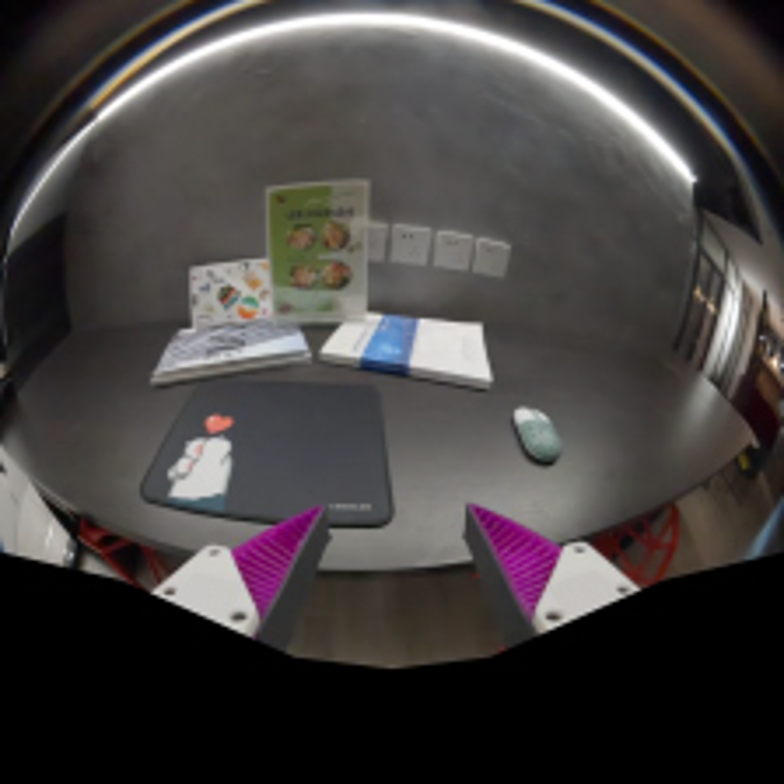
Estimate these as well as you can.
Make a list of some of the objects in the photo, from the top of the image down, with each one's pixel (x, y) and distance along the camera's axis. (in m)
- white wall socket: [376, 232], 0.625 m
- book: [316, 236], 0.551 m
- white wall socket: [411, 243], 0.643 m
- white wall socket: [453, 250], 0.659 m
- white wall socket: [491, 257], 0.673 m
- book: [222, 292], 0.608 m
- book: [257, 344], 0.543 m
- book: [421, 348], 0.571 m
- green computer mouse: [533, 428], 0.397 m
- black mouse pad: [257, 449], 0.337 m

